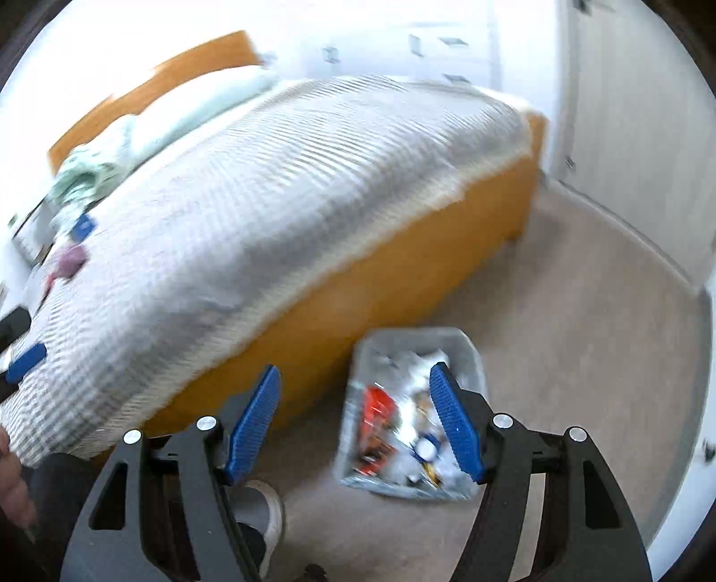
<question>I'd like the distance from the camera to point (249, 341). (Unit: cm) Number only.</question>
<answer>30.4</answer>
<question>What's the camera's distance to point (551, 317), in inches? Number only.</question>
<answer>22.7</answer>
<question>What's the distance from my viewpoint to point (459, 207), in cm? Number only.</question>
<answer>40.8</answer>
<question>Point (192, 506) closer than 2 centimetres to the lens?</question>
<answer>No.</answer>
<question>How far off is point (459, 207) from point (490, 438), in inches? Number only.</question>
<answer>16.1</answer>
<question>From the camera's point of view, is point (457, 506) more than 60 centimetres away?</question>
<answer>No.</answer>
